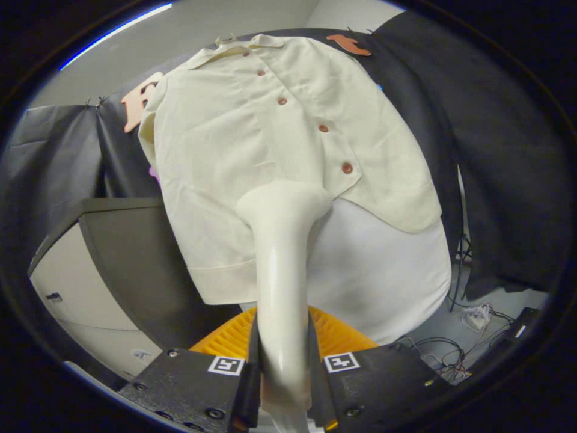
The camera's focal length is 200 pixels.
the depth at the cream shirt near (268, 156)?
25.4 cm
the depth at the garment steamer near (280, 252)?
13.4 cm
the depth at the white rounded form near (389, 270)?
23.8 cm
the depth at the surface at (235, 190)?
25.1 cm
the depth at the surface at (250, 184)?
25.3 cm
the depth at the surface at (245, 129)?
25.3 cm
